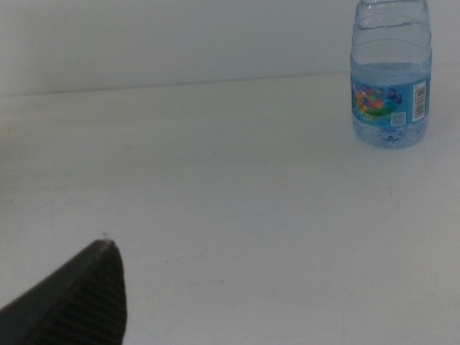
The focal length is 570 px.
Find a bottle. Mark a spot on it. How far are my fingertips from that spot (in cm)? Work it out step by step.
Where the fingertips would meet: at (294, 287), depth ≈ 11.9 cm
Bottle: at (391, 50), depth ≈ 44.9 cm
Ahead = object depth − fingertip depth = 44.9 − 11.9 = 33.0 cm
Right of the fingertips ≈ 9.7 cm
Down from the fingertips ≈ -9.7 cm
Straight-line distance = √(ahead² + right² + down²) = √(33.0² + 9.7² + (-9.7)²) = 35.7 cm
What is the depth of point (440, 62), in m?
0.626
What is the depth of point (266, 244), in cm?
38.9
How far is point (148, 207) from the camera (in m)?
0.442
